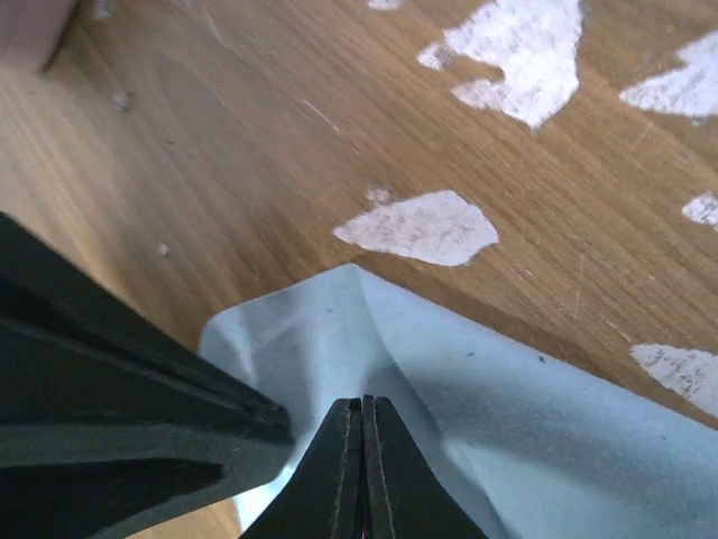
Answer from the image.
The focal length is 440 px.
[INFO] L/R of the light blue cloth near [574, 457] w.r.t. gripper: right
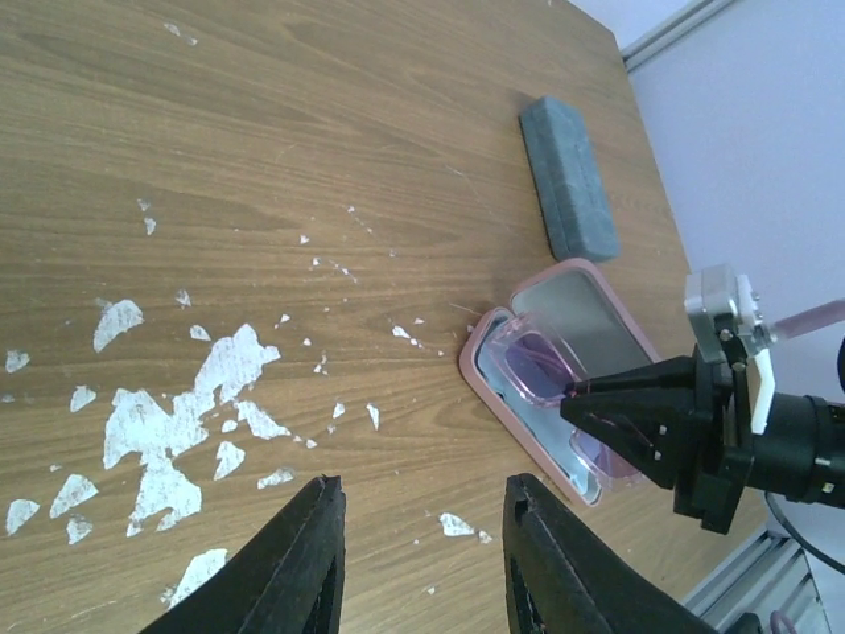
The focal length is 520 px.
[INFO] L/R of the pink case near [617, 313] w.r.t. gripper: right
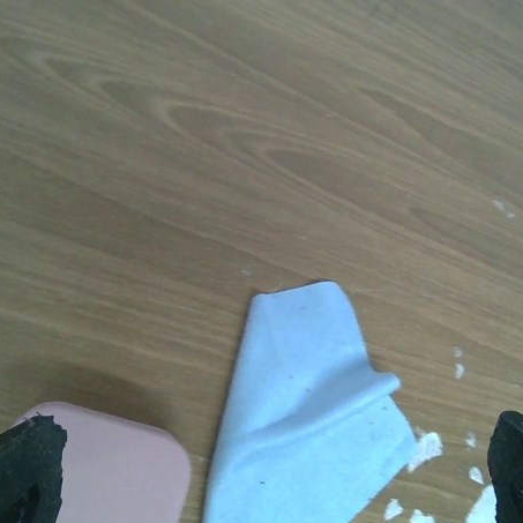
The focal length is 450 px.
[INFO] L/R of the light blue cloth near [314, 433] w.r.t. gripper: right
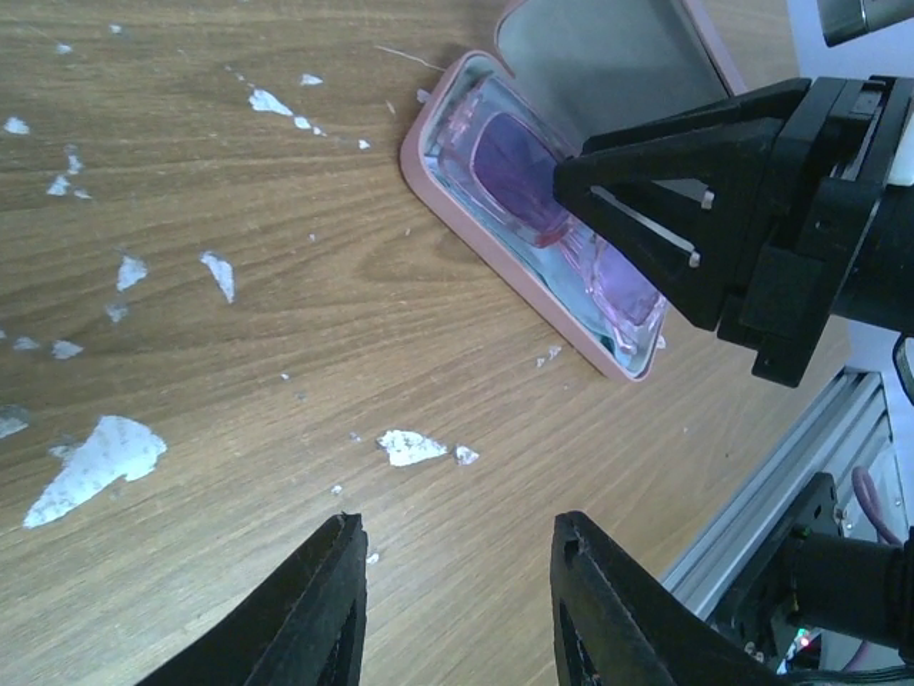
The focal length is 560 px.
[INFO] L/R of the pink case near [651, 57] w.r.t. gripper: right
